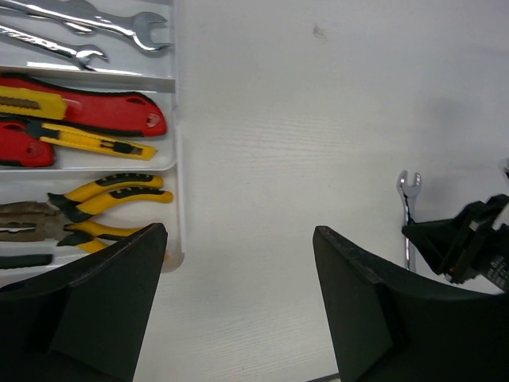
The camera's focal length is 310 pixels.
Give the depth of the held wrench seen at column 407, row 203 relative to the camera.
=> ~16.7 inches
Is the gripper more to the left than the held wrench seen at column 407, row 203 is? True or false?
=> true
